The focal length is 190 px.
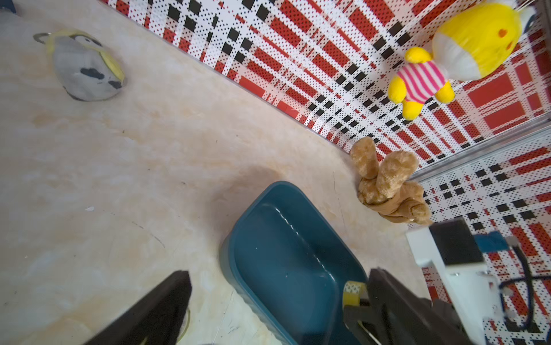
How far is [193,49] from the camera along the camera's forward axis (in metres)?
0.428

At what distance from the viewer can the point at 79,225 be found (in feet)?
0.655

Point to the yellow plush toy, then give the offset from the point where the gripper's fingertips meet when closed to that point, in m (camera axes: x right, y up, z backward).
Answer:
(477,36), offset (0.312, 0.247, -0.205)

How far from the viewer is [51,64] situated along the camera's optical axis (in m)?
0.246

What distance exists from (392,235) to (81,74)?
73.0 centimetres

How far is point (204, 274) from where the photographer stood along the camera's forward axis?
0.248 meters

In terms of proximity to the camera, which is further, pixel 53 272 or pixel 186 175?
pixel 186 175

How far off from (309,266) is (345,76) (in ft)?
1.360

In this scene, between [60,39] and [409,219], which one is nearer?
[60,39]

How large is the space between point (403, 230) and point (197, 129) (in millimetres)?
681

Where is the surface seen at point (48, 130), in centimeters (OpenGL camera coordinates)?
(-25.8, 4.2, -21.7)

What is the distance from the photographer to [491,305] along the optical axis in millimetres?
147

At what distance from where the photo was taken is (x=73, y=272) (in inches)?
7.25

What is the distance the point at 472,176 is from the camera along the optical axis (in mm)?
634

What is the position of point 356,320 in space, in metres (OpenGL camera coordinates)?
(0.083, -0.147, -0.202)

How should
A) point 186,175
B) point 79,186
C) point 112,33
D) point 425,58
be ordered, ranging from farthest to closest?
point 425,58
point 112,33
point 186,175
point 79,186

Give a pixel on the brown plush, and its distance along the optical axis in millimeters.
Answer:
[387,185], 468 millimeters

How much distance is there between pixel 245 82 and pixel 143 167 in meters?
0.326

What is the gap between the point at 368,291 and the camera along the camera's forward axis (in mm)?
97
